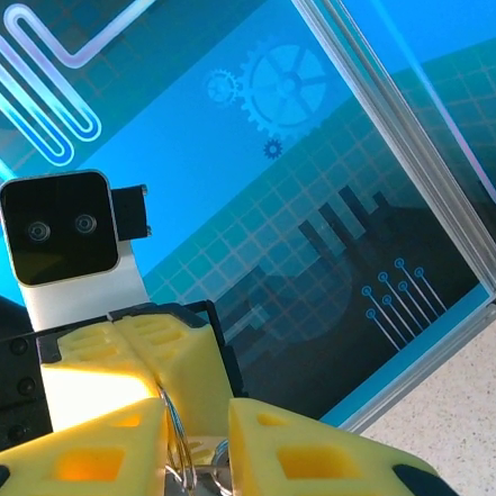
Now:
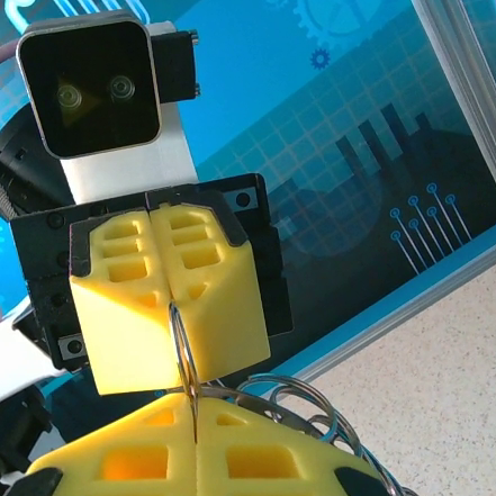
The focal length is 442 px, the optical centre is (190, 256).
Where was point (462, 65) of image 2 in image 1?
[409, 146]
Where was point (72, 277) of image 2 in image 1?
moved
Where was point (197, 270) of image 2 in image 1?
moved
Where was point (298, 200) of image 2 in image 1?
[267, 287]
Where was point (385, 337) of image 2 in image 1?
[375, 425]
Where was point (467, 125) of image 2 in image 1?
[423, 200]
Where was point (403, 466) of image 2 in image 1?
out of view
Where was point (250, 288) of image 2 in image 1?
moved
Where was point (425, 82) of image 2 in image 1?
[377, 163]
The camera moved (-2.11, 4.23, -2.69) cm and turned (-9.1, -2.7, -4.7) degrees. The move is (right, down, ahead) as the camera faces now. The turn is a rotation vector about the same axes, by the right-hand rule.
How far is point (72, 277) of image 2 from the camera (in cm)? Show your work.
In image 1: it moved, so can't triangulate
Estimated depth ≈ 11.8 cm
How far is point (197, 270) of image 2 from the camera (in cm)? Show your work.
In image 1: it moved, so can't triangulate
Estimated depth ≈ 11.4 cm
